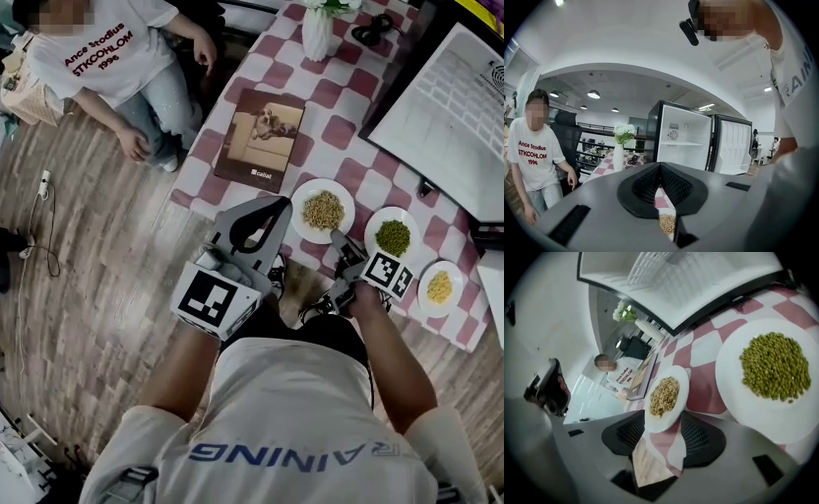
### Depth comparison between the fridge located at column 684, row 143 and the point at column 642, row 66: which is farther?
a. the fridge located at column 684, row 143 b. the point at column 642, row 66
b

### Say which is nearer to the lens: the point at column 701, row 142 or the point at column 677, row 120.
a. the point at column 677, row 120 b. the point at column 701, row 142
b

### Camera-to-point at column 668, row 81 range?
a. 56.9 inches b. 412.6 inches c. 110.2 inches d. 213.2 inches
a

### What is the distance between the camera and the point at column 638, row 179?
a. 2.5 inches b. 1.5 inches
a

